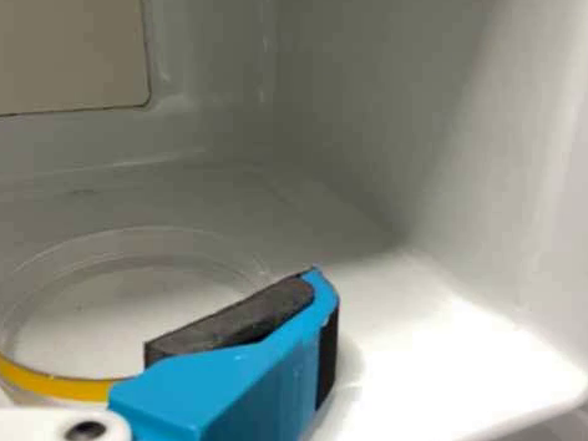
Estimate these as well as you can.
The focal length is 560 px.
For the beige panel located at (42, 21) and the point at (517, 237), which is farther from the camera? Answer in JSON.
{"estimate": "beige panel located at (42, 21)"}
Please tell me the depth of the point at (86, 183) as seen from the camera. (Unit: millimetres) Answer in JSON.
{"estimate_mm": 338}
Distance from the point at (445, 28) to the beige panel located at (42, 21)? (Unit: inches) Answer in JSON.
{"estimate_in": 8.5}
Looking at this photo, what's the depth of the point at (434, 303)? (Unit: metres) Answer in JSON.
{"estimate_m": 0.227}
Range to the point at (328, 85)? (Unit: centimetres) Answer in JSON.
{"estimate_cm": 31.2}
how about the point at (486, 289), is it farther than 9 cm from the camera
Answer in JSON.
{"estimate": true}
